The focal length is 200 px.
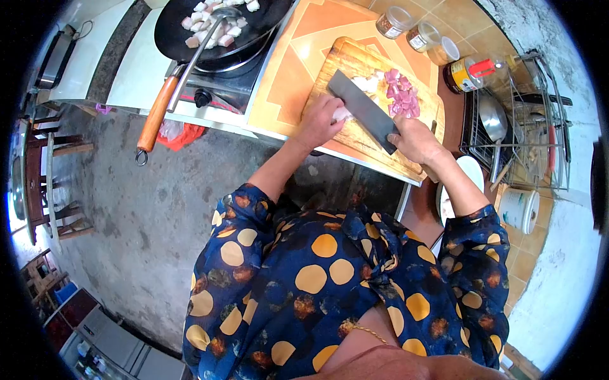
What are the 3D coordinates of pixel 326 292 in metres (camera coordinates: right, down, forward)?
(0.018, 0.109, 0.176)

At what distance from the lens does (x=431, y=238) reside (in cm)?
47.1

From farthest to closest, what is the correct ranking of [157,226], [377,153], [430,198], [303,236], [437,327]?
1. [157,226]
2. [430,198]
3. [377,153]
4. [303,236]
5. [437,327]

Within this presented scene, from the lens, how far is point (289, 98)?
0.413 meters

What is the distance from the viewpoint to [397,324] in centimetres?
13.8

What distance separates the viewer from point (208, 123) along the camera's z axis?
77.8 cm

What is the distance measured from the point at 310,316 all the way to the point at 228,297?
3.46 inches

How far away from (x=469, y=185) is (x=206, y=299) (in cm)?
36.6

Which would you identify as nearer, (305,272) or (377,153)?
(305,272)

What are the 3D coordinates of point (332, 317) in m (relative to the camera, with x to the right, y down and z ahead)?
(0.023, 0.125, 0.153)

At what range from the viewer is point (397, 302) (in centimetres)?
15.9

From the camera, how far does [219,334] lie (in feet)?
0.417

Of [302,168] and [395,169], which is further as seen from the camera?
[302,168]

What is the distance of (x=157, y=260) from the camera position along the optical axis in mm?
1071

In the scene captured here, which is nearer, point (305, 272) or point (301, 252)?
point (305, 272)

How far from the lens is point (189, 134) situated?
843 mm

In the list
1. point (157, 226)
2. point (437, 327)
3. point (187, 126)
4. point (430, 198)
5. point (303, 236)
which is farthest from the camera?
point (157, 226)

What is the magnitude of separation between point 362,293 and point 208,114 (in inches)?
23.27

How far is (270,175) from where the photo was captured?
0.334 m

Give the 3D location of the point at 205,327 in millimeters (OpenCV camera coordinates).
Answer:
(-97, 134, 127)

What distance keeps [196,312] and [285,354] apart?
0.092m

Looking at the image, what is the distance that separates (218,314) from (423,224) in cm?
59.9

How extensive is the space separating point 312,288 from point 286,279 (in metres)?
0.028
